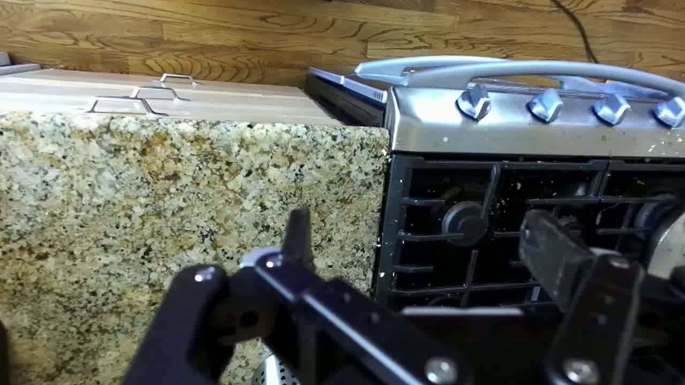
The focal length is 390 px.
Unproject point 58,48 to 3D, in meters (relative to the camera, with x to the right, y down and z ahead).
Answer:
(-0.919, -0.465, 1.264)

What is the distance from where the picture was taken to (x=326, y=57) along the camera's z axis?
4.828 ft

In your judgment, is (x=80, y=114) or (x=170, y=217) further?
(x=170, y=217)

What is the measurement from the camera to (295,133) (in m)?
0.553

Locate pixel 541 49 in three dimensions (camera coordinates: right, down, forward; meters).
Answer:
(0.844, -0.617, 1.687)

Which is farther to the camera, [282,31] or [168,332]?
[282,31]

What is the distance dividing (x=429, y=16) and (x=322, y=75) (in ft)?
2.085

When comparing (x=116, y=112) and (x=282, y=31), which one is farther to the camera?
(x=282, y=31)

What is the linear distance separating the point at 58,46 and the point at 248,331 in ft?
5.050

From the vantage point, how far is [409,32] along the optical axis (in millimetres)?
1519

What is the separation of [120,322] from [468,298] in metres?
0.567

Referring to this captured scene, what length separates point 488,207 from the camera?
2.206ft

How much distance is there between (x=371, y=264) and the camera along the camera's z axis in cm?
65.9

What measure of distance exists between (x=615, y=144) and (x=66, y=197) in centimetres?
84.3

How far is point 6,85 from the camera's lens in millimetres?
789

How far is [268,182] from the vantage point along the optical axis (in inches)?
22.33

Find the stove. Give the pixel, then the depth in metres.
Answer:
[508,128], 0.613 metres

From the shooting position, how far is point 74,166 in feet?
1.633
